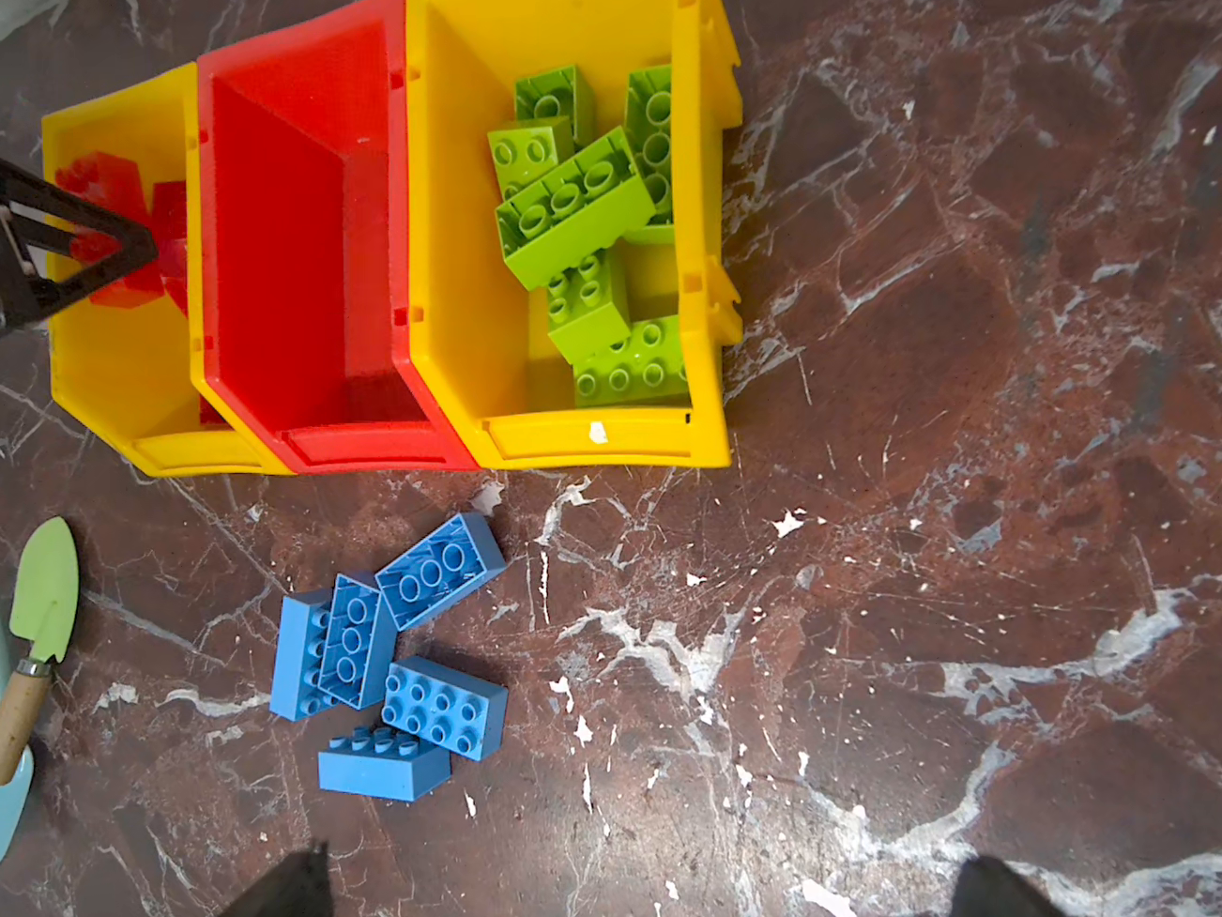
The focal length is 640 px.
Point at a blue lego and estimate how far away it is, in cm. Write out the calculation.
Position in the image: (451, 561)
Opposite edges: (419, 542), (459, 600)
Apparent size = sqrt((459 - 419)^2 + (600 - 542)^2) = 70 px
Real size ≈ 3.6 cm
Distance from the camera = focal length * real size / apparent size = 640 * 3.6 / 70 = 32.9 cm
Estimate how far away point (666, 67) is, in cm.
27.2
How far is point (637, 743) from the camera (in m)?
0.312
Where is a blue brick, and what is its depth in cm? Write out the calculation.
Position in the image: (445, 707)
Opposite edges: (385, 686), (501, 728)
Apparent size = sqrt((501 - 385)^2 + (728 - 686)^2) = 123 px
Real size ≈ 6.5 cm
Distance from the camera = focal length * real size / apparent size = 640 * 6.5 / 123 = 33.8 cm
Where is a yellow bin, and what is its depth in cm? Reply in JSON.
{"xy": [508, 18], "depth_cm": 25.6}
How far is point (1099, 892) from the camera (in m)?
0.245
